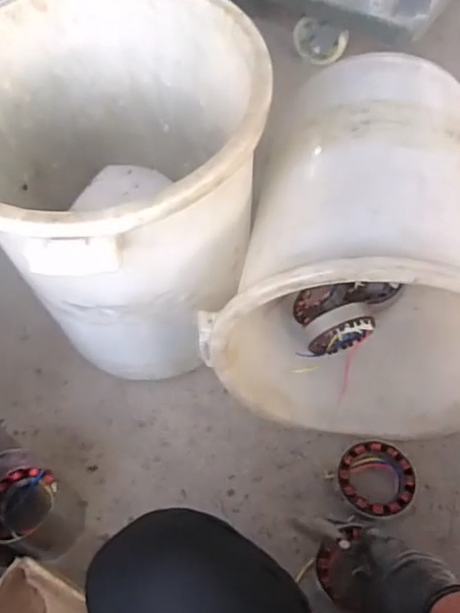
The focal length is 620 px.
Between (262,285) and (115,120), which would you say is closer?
(262,285)

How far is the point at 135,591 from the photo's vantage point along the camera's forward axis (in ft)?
1.57

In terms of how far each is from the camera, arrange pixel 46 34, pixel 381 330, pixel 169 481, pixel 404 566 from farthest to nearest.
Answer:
1. pixel 381 330
2. pixel 169 481
3. pixel 46 34
4. pixel 404 566

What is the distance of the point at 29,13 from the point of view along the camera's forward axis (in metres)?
0.82

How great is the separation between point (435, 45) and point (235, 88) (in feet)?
2.63

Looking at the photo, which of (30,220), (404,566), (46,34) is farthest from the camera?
(46,34)

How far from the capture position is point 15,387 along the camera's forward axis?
1.03 meters

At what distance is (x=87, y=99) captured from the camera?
3.095 ft

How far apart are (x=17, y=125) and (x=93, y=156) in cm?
14.2

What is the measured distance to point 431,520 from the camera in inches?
35.72

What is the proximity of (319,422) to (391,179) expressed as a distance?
39.5cm

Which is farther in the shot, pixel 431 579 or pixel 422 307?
pixel 422 307

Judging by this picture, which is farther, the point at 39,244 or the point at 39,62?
the point at 39,62

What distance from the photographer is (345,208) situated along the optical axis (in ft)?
2.52

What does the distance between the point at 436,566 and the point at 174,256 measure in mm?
469

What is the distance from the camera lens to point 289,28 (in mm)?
1406

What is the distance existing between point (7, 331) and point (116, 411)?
298 millimetres

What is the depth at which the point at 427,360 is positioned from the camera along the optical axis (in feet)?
3.18

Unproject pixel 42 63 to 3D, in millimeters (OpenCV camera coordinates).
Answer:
(-261, -335, 872)

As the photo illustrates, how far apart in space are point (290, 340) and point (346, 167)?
0.30m

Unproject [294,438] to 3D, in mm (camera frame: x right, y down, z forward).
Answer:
(101, 207, 956)

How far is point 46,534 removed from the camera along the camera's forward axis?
0.89m

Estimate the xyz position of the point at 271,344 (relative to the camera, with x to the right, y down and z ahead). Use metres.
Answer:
(0.066, 0.061, 0.977)
